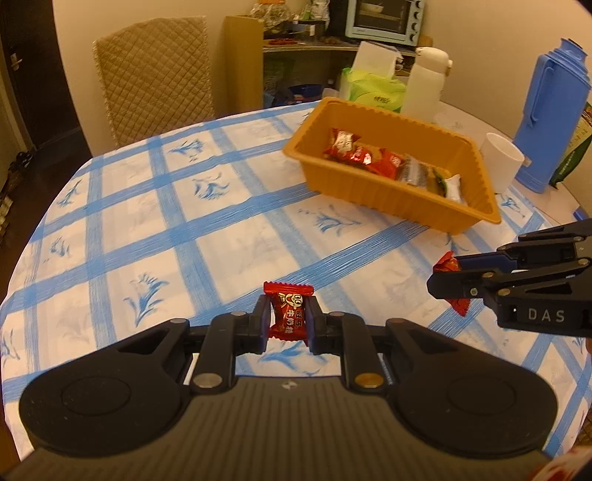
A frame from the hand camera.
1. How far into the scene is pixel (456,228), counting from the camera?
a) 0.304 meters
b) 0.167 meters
a) 0.304 meters
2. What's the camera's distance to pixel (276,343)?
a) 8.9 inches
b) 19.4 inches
a) 8.9 inches
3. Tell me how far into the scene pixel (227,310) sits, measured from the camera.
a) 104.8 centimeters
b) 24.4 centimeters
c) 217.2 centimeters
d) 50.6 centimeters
b) 24.4 centimeters
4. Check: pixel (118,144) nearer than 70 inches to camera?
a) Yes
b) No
a) Yes
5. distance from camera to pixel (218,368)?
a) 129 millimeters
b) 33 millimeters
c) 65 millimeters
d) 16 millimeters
c) 65 millimeters
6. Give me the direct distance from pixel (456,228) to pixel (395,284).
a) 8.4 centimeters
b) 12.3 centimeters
b) 12.3 centimeters
